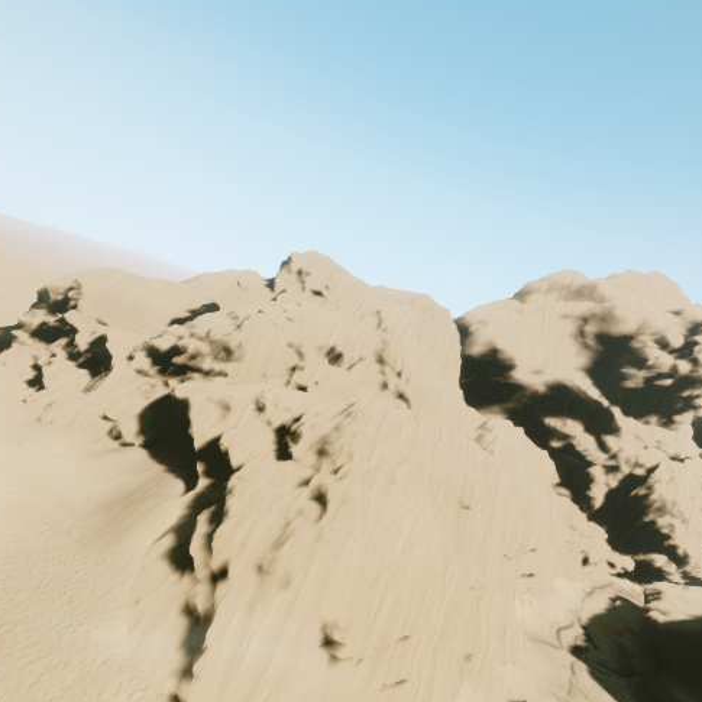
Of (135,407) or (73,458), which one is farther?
(135,407)

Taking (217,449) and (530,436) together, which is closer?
(217,449)

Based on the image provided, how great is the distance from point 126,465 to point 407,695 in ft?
97.3

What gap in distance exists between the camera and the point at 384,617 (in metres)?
25.2

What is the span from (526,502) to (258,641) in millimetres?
34418

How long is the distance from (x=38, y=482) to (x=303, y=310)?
2974 centimetres

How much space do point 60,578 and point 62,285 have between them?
5315cm

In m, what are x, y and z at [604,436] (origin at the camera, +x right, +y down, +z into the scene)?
(35.42, 11.97, 62.46)

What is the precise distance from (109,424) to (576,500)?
5767 cm

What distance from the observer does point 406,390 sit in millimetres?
53928

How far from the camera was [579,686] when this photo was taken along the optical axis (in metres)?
35.6

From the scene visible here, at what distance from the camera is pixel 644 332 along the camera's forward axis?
66.6 meters

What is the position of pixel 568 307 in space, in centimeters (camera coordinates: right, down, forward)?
(3592, -707, 7449)

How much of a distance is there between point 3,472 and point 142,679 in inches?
845

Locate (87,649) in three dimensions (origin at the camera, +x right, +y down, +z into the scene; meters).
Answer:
(-12.87, 14.69, 23.32)

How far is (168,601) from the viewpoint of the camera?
2668 cm

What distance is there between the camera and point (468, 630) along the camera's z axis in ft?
111

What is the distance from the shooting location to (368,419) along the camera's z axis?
36678 millimetres

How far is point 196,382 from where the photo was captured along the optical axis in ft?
165

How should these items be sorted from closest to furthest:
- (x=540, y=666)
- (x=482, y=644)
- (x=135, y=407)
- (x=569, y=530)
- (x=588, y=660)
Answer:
(x=482, y=644), (x=540, y=666), (x=588, y=660), (x=135, y=407), (x=569, y=530)

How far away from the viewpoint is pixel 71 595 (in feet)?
85.9

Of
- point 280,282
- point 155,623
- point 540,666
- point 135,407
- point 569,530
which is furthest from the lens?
point 280,282

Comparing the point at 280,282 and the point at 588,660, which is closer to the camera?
the point at 588,660
